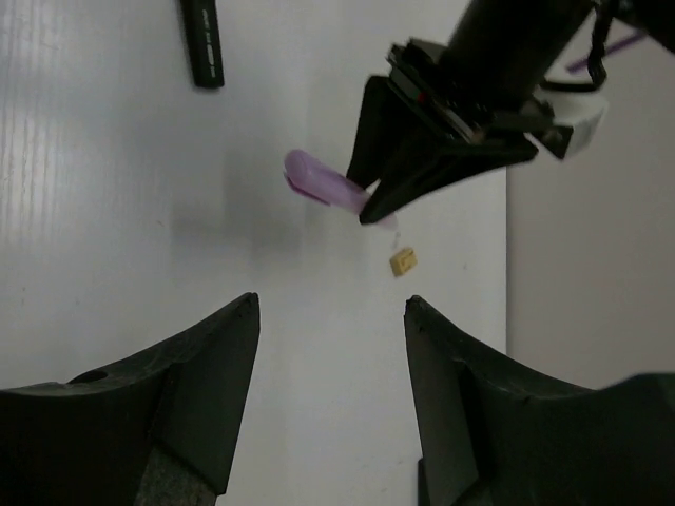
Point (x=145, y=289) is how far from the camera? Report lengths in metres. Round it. about 0.28 meters
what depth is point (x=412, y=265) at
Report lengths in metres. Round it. about 0.49 meters
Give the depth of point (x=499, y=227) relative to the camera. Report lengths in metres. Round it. about 0.70 meters
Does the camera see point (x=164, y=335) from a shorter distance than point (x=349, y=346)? yep
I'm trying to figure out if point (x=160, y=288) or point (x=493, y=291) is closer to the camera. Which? point (x=160, y=288)
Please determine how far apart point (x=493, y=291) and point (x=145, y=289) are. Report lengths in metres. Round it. about 0.54 meters
